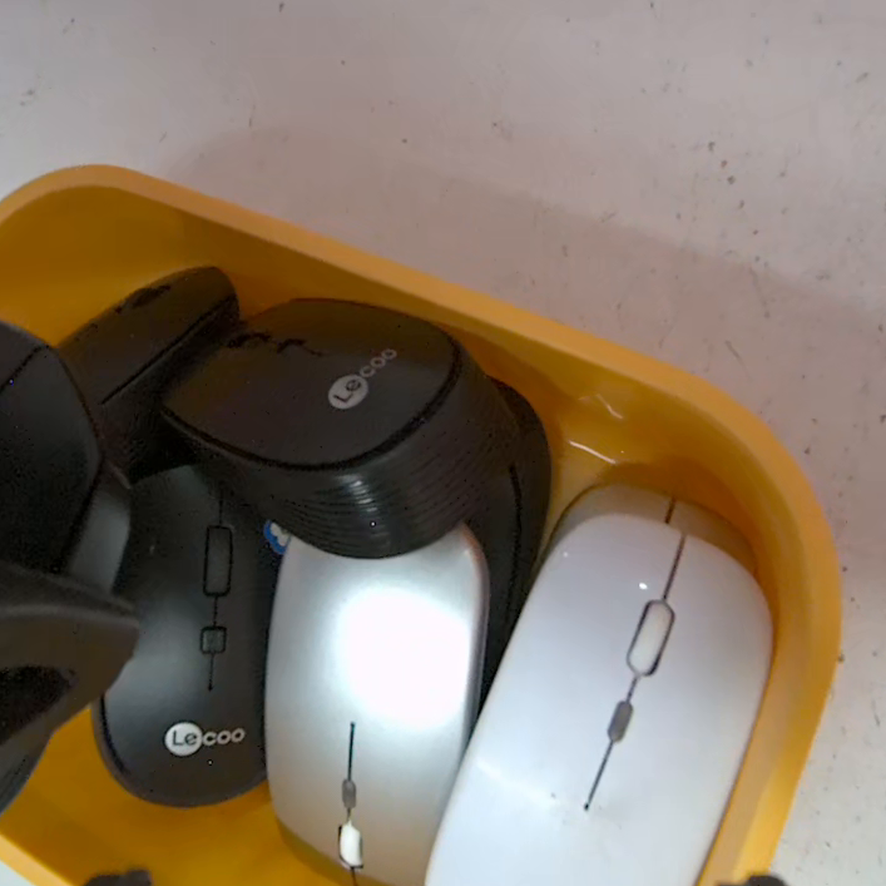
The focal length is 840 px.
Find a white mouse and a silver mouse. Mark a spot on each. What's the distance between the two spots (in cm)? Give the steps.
White mouse: at (619, 712), depth ~ 19.1 cm
Silver mouse: at (377, 623), depth ~ 21.0 cm
Gap across the image ~ 5.9 cm
Depth gap = 21.0 - 19.1 = 1.9 cm
Distance = sqrt(gap across the image**2 + depth gap**2) = sqrt(5.9**2 + 1.9**2) = 6.2 cm
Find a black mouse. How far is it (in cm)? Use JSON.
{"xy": [202, 565], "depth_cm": 22.8}
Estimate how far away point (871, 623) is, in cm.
22.8
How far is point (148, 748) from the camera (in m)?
0.226
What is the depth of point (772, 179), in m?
0.246
